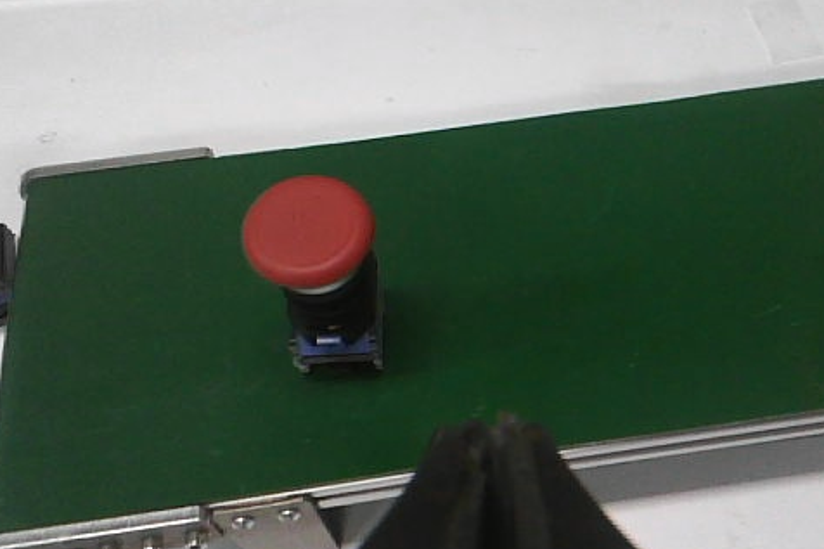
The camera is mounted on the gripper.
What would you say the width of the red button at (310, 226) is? The red button at (310, 226) is roughly 0.038 metres across.
